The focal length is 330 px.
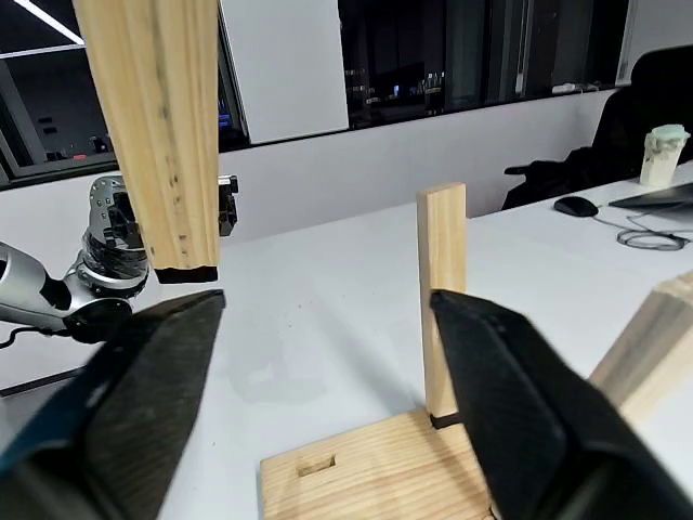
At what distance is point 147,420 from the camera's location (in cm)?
6.5

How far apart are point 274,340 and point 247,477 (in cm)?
20.7

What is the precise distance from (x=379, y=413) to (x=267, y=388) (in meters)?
0.145

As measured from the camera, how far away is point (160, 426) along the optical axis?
0.226ft

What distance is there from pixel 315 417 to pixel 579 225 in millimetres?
697

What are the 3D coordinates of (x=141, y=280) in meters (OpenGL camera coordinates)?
(-0.243, -0.002, -0.407)

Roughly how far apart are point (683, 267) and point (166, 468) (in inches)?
28.99

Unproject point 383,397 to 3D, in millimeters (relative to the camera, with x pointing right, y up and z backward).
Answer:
(52, -137, -381)

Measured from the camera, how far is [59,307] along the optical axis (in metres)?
0.366

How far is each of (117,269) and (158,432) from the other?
0.380m

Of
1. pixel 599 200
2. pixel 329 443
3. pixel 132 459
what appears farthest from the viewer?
pixel 599 200

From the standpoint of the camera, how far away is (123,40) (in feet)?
0.320

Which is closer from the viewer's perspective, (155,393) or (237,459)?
(155,393)

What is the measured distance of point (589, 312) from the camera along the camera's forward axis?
17.97 inches

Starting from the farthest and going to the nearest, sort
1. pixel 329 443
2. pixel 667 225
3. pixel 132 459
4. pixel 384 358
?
pixel 667 225 → pixel 384 358 → pixel 329 443 → pixel 132 459

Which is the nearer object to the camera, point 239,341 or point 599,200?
point 239,341

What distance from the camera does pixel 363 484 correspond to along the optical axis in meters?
0.277

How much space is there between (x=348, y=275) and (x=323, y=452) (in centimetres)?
39.1

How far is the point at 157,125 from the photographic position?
0.122 metres

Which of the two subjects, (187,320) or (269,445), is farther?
(269,445)

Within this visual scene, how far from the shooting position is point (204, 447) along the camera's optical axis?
0.354 metres

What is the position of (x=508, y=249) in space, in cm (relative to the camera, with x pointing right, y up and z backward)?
(34.2, 5.8, -66.3)

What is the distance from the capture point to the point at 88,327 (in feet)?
1.271
